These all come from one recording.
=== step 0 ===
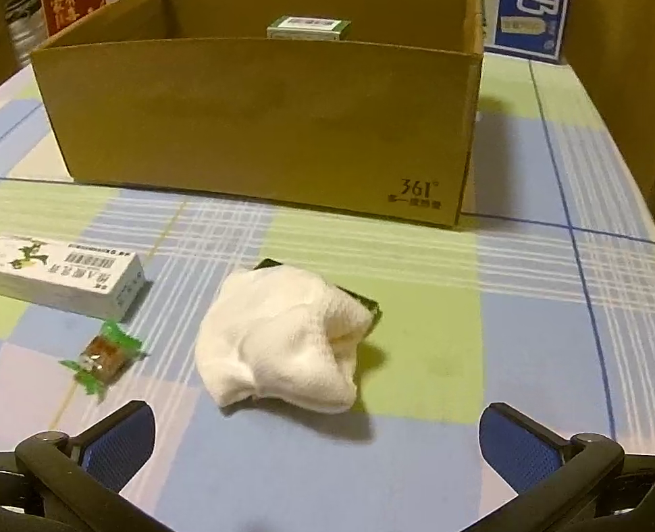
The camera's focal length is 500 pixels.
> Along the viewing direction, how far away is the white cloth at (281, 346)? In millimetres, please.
216 mm
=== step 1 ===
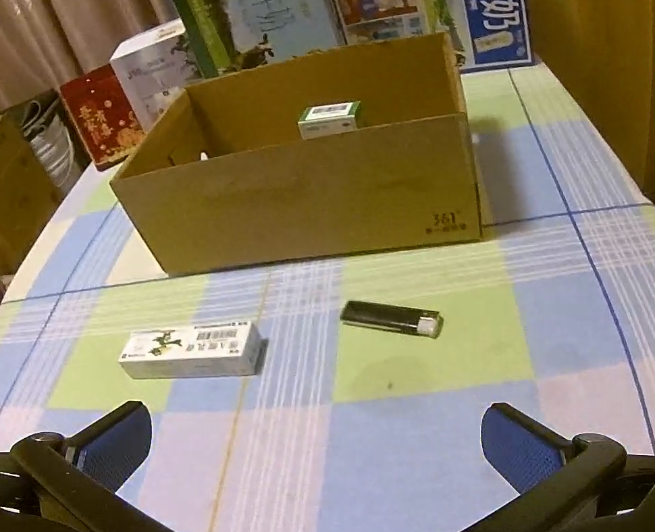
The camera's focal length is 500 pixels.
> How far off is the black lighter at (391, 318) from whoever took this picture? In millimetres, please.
395 mm
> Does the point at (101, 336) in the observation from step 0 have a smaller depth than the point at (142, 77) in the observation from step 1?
yes
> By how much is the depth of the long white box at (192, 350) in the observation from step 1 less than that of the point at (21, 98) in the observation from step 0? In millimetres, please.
151 mm
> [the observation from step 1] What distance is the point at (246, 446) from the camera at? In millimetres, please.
348 mm
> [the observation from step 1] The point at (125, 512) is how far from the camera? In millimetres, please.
64 mm
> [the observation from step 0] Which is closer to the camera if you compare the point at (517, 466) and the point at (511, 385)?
the point at (517, 466)
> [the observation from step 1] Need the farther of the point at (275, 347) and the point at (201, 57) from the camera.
the point at (201, 57)
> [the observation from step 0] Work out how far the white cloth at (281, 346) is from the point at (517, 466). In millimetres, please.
129 mm
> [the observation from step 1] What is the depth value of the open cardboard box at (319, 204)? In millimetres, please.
436 mm
